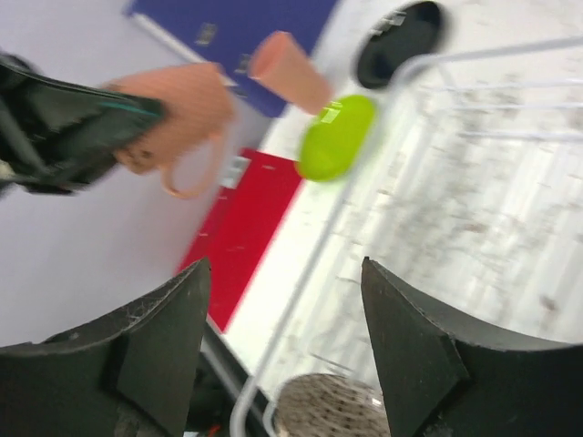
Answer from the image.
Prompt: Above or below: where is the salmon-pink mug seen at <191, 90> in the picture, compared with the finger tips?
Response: above

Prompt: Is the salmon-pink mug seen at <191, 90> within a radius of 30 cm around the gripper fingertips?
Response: yep

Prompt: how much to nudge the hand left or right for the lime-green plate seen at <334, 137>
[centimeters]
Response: right by 7.6 cm

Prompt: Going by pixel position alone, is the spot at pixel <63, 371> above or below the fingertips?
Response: below

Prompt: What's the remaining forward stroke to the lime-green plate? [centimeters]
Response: approx. 38.2 cm

